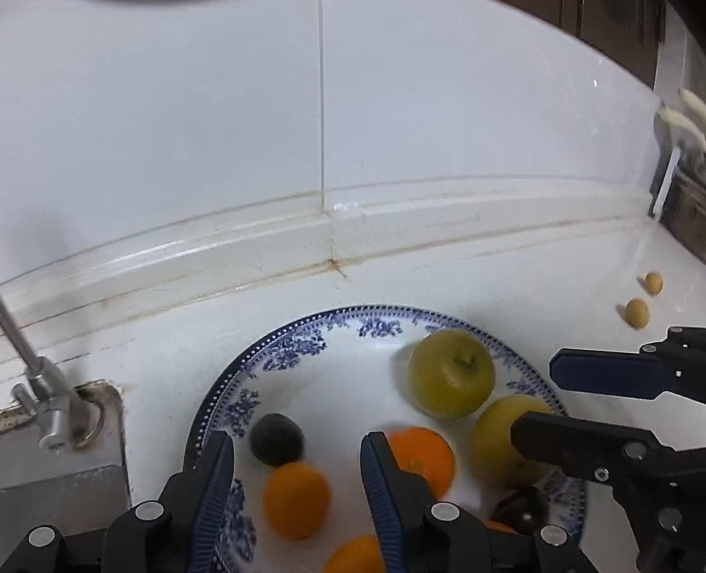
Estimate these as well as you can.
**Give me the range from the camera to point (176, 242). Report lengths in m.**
0.254 m

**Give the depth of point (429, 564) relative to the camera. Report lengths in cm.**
5.8 cm

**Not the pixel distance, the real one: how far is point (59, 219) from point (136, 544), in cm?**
23.9 cm

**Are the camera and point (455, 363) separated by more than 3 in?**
Yes

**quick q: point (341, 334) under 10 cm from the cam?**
No

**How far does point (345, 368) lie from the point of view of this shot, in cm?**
22.5 cm

